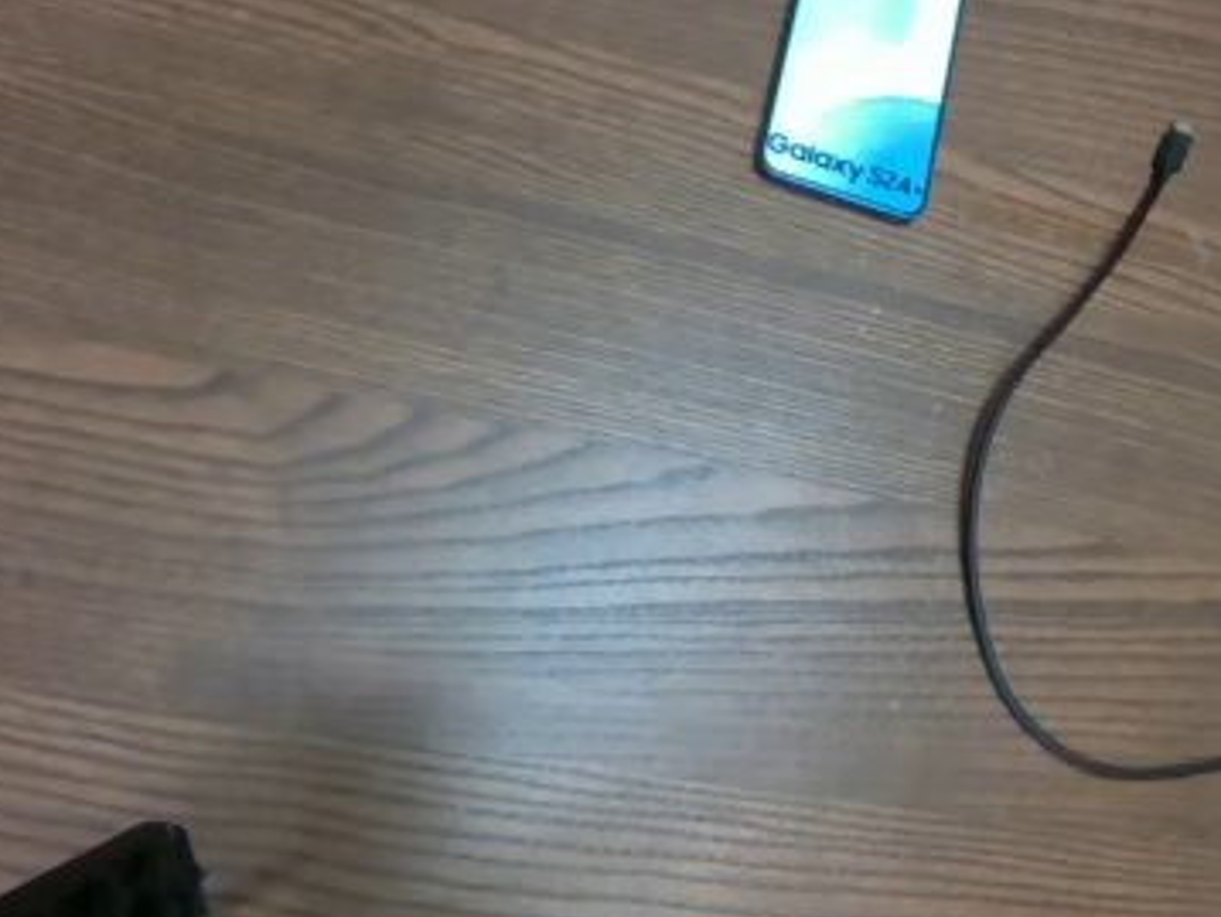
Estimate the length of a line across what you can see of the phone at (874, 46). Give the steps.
Physical size ≈ 7.5 cm
Edge pixels: (788, 26), (951, 65)
Size in pixels = √((951 − 788)² + (65 − 26)²) = 168 px
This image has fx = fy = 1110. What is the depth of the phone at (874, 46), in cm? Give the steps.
Distance = focal length × physical size ÷ size in pixels = 1110 × 7.5 ÷ 168 = 49.6 cm
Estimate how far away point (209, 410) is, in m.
0.390
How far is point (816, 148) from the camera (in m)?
0.464
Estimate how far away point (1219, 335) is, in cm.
51.0
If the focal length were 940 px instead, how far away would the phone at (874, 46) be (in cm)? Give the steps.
Distance = focal length × physical size ÷ size in pixels = 940 × 7.5 ÷ 168 = 42.0 cm
